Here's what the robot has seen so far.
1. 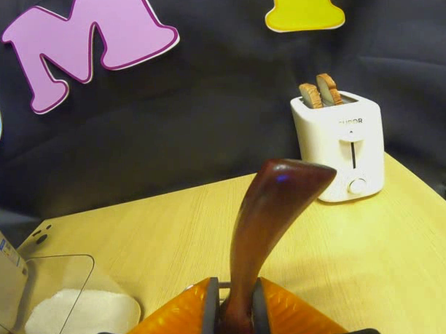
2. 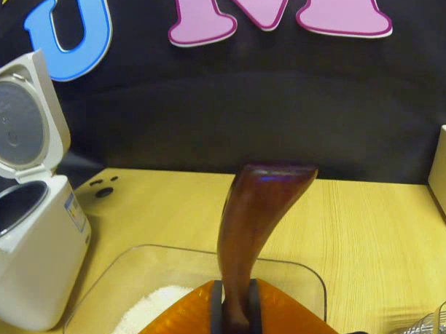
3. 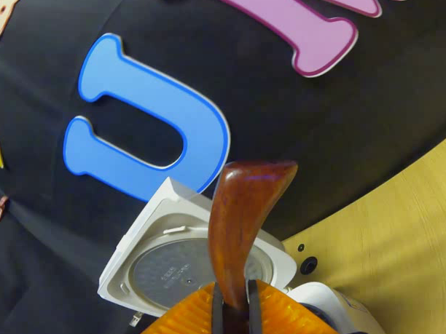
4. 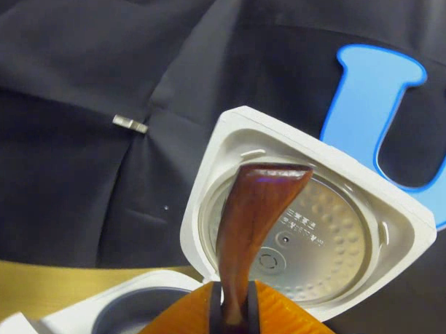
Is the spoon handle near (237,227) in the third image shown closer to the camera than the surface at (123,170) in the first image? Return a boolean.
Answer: true
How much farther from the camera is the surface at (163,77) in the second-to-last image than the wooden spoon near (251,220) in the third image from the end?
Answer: 0.208 metres
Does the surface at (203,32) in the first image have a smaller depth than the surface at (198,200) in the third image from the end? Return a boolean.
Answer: true
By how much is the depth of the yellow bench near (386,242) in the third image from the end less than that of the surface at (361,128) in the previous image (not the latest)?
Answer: 0.052 metres
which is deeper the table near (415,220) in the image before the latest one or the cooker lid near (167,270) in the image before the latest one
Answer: the table
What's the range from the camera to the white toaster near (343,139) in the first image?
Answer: 0.277 metres
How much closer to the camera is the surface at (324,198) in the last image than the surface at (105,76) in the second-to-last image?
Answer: 0.113 metres
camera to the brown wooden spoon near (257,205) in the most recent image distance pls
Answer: 0.089 metres
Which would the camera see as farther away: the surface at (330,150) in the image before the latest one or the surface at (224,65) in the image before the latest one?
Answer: the surface at (330,150) in the image before the latest one
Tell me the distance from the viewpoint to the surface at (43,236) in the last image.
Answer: 0.633 metres
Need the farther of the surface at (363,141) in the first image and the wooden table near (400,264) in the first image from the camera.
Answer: the surface at (363,141) in the first image
